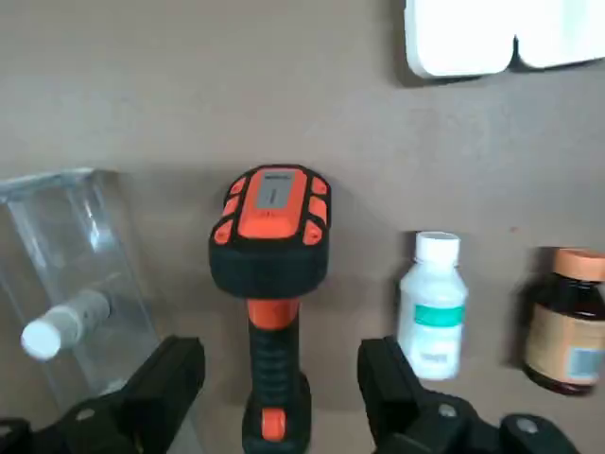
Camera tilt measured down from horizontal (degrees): 78 degrees
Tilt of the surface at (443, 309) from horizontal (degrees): 5 degrees
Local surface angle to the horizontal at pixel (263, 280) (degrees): 4 degrees
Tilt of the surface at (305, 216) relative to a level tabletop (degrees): 67 degrees
